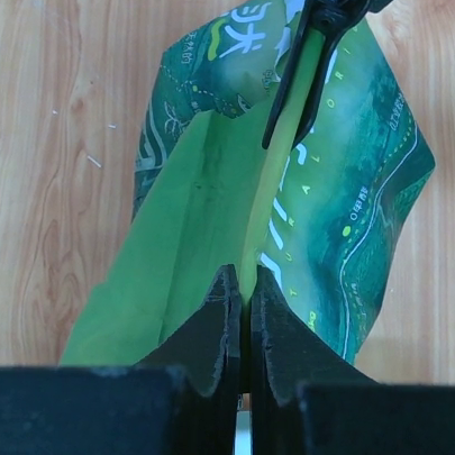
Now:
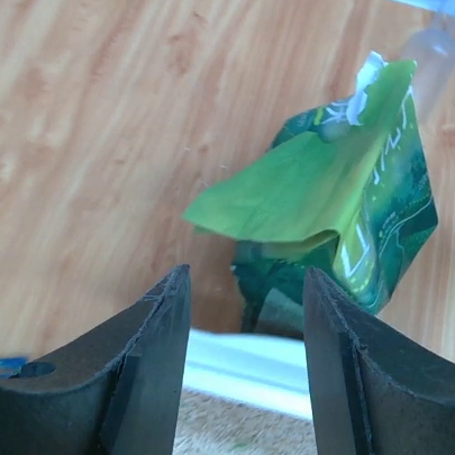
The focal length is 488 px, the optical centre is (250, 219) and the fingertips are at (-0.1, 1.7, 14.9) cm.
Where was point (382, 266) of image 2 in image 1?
[350, 282]
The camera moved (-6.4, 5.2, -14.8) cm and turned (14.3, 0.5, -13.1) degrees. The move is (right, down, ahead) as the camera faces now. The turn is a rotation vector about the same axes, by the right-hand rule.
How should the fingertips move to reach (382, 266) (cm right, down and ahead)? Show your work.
Match in image 1: (350, 282)
Lens distortion: small
Corrected for the turn = (350, 282) rotated by (-14.3, -0.5, 13.1) degrees = (320, 434)
Disparity in y = 434 - 266 = 168 px
Pixels from centre = 434 - 219 = 215 px
Depth = (focal length * move down - pixels from centre * move ahead) / disparity = (488 * 5.2 - 215 * (-14.8)) / 168 = (2537.6 - (-3182)) / 168 = 5719.6 / 168 = 34.0 cm
Right of the camera = (x - centre x) * depth / focal length = (382 - 250) * 34.0 / 488 = 9.2 cm
Down from the camera = (y - centre y) * depth / focal length = (266 - 219) * 34.0 / 488 = 3.3 cm
Offset = (right, down, depth) - fingertips = (9.2, 3.3, 34.0) - (-0.1, 1.7, 14.9) = (9.3, 1.6, 19.1) cm
Would closing now pinch that exact spot? no
